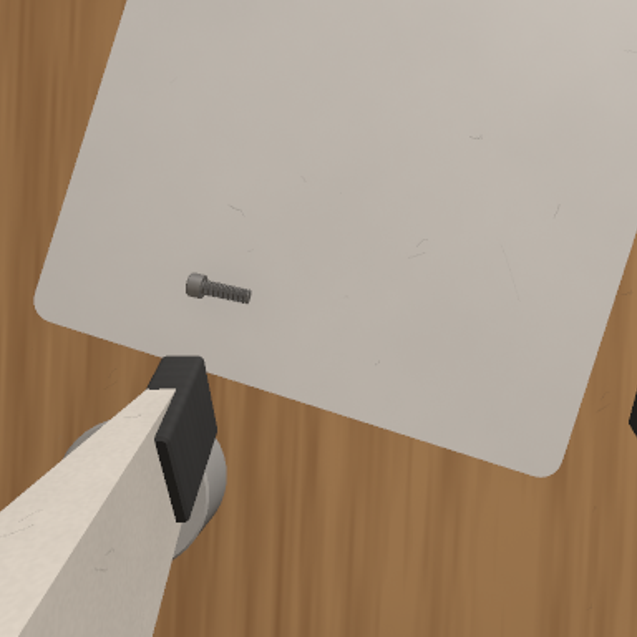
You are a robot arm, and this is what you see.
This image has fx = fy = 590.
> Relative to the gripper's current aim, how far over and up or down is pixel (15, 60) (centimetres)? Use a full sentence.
The sideways and vertical offset from the gripper's axis to pixel (15, 60) is 14.8 cm left and 4.0 cm up.
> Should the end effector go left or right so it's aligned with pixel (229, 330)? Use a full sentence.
To center on pixel (229, 330), the arm must translate left.
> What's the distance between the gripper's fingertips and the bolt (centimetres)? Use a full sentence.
The Euclidean distance from the gripper fingertips to the bolt is 13.3 cm.
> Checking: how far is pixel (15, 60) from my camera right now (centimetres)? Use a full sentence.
The estimated depth of pixel (15, 60) from the camera is 23.0 cm.
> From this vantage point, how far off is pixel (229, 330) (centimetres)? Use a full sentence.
Pixel (229, 330) is at a depth of 23.0 cm.
